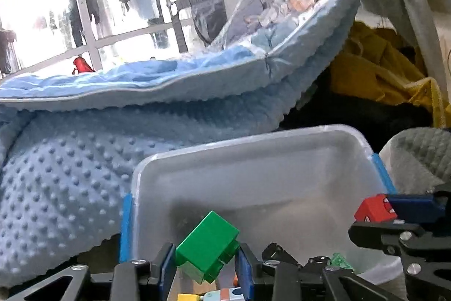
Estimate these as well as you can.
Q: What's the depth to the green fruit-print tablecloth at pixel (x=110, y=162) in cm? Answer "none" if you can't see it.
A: none
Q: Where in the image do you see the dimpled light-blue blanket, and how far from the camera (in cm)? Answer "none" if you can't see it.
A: (x=65, y=180), 32.0 centimeters
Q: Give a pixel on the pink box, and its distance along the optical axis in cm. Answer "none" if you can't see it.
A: none
